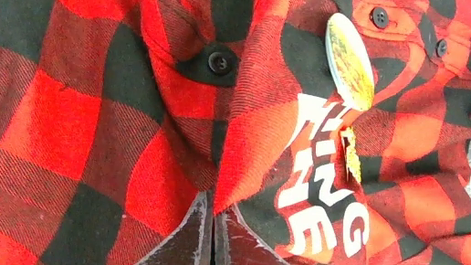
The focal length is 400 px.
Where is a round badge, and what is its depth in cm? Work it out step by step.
Pixel: (346, 51)
Edge pixels: (337, 13), (361, 111)
Size in pixels = √((361 - 337)² + (111 - 13)²) = 101 px
True size ≈ 4.0 cm
Distance from the camera = focal length · true size / size in pixels = 400 · 4.0 / 101 = 15.8 cm
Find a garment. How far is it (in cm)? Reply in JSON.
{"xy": [78, 74], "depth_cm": 20.5}
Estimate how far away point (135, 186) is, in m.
0.199
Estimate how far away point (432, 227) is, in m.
0.281
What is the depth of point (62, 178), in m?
0.200
